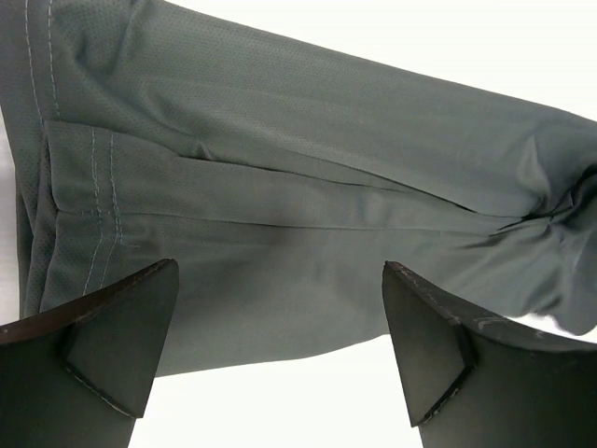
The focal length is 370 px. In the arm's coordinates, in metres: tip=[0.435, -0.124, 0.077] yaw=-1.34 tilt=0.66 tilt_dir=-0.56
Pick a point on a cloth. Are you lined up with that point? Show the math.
Cloth: at (283, 165)
Where the gripper would land, going straight down: (229, 219)
Offset right in the image ≈ 0.034 m
Offset up in the image ≈ 0.025 m
Image right, in the arm's axes = (cos(yaw), sin(yaw)) = (cos(-1.34), sin(-1.34)) = (0.229, -0.973)
Image up, in the arm's axes = (-sin(yaw), cos(yaw)) = (0.973, 0.229)
Move = offset right × image right + offset up × image up = 0.034 × (0.229, -0.973) + 0.025 × (0.973, 0.229) = (0.032, -0.027) m
Goal = tip + move = (0.435, -0.124) + (0.032, -0.027) = (0.467, -0.151) m
Length of the move = √(0.032² + (-0.027)²) = 0.042 m
Lined up (within 0.02 m)? 0.042 ≥ 0.02, so no
